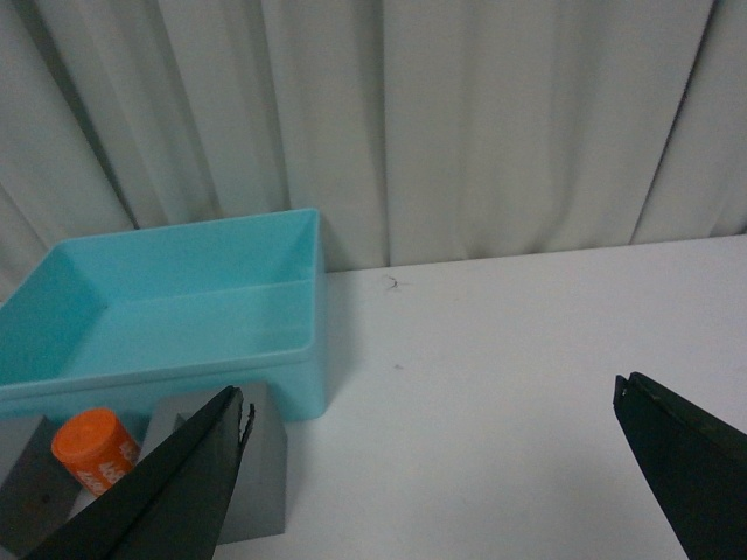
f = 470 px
the move, not forward, that aims the claw at the matte gray square-recessed cube at [40, 490]?
a) 270 millimeters to the left, 250 millimeters down
b) 270 millimeters to the right, 250 millimeters down
c) 270 millimeters to the left, 250 millimeters up
d) 270 millimeters to the right, 250 millimeters up
=> a)
In the approach direction, what's the distance between the fingertips and the matte gray square-recessed cube at [40, 490]?
a) 155 millimeters
b) 43 millimeters
c) 66 millimeters
d) 101 millimeters
=> a)
